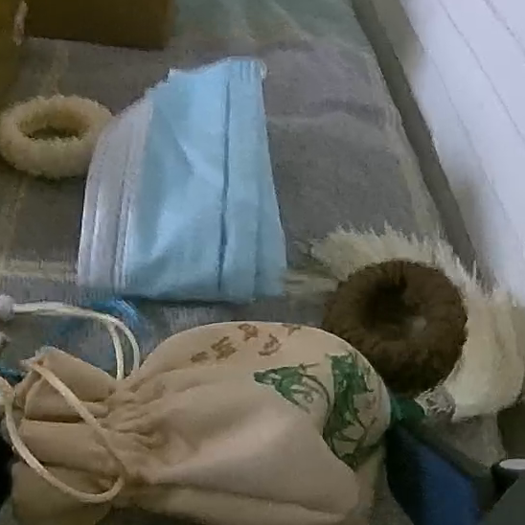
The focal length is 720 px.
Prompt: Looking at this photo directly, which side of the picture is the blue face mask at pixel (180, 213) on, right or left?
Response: Left.

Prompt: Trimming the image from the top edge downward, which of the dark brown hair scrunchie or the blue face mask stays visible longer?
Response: The dark brown hair scrunchie.

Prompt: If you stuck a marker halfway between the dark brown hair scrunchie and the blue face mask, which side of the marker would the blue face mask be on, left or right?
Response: Left.

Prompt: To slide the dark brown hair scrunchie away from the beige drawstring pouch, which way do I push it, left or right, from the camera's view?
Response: Right.

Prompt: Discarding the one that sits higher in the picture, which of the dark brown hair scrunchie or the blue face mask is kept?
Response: The dark brown hair scrunchie.

